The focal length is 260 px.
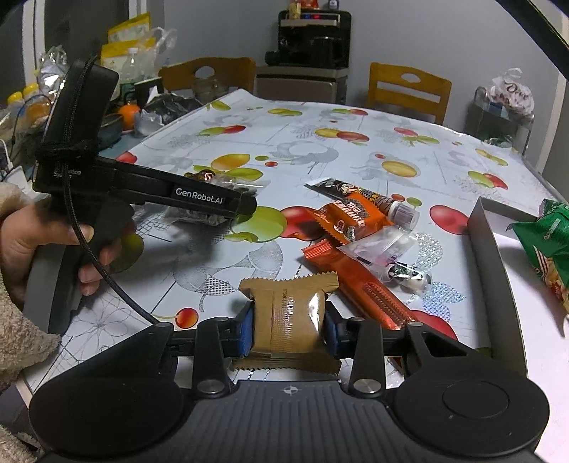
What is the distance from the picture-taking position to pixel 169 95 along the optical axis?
51.5 cm

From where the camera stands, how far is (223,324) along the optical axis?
94 millimetres

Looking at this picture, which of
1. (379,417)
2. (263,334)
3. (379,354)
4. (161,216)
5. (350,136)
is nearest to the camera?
(379,417)

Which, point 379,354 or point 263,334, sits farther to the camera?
point 263,334

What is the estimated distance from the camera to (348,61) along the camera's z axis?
1.172 metres

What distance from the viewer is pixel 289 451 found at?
37 mm

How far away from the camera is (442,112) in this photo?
1051 mm

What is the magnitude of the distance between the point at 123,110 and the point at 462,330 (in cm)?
75.2

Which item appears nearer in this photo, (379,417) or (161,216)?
(379,417)

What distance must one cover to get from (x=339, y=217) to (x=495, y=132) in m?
1.477

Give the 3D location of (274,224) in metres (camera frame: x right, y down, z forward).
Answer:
(-0.015, -0.017, 0.249)

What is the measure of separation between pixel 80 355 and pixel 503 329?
29.8cm

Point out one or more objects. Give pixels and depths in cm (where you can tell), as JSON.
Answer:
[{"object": "grey tray", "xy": [487, 256], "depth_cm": 18.2}, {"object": "green snack bag", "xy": [548, 239]}, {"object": "orange packet", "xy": [350, 217], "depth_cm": 22.2}, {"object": "long orange bar", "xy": [363, 281], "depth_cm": 17.8}, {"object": "clear pouch", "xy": [377, 249]}, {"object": "dark tube", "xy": [338, 188], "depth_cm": 28.1}]

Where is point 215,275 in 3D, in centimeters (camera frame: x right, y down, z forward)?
(-5.8, 2.5, 20.1)

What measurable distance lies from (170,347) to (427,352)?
0.274 ft

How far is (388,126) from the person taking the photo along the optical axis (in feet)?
1.752

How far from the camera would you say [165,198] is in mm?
139

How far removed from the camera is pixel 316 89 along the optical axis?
1056 mm
